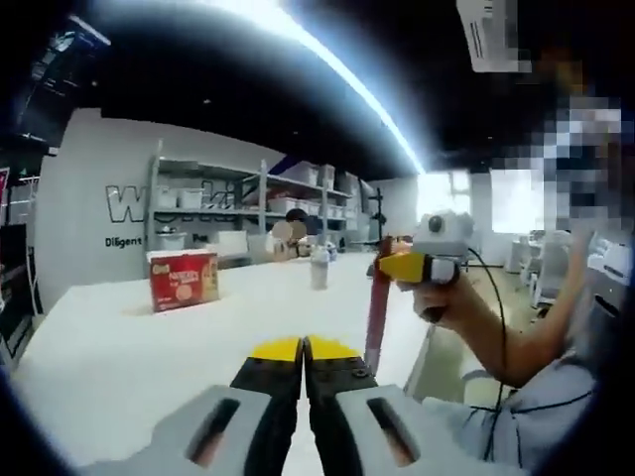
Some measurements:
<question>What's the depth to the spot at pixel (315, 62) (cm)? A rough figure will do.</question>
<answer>Around 162cm.</answer>
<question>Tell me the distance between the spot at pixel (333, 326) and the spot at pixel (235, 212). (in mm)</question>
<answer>Around 2366mm.</answer>
